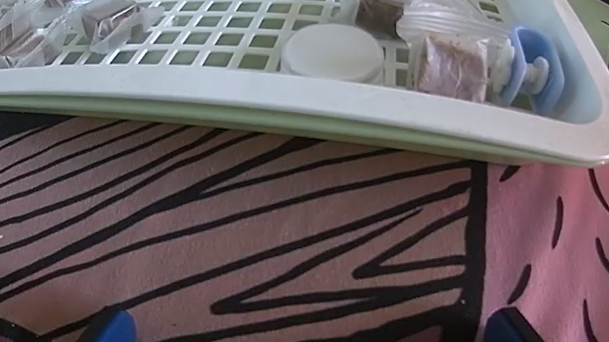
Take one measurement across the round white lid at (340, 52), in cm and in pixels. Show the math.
Real size ≈ 3.7 cm
Edge pixels: (285, 46), (384, 57)
Size in the image = √((384 − 285)² + (57 − 46)²) = 100 px
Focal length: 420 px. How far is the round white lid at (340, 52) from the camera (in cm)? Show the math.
Depth = focal length × real size / size in the image = 420 × 3.7 / 100 = 15.5 cm
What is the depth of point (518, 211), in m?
0.136
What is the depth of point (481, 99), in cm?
13.5
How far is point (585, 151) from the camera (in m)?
0.107
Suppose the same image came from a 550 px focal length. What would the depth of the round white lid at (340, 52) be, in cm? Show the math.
Depth = focal length × real size / size in the image = 550 × 3.7 / 100 = 20.4 cm
